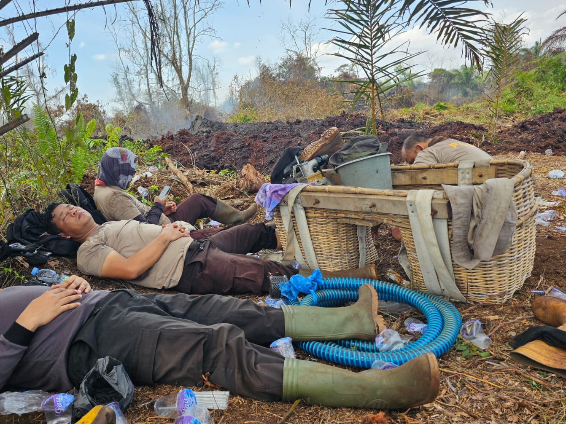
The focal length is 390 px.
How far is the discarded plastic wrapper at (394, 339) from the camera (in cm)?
238.7
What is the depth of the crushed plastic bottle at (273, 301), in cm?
306.4
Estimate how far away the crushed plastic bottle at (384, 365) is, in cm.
210.4
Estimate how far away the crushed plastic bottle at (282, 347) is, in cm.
233.0
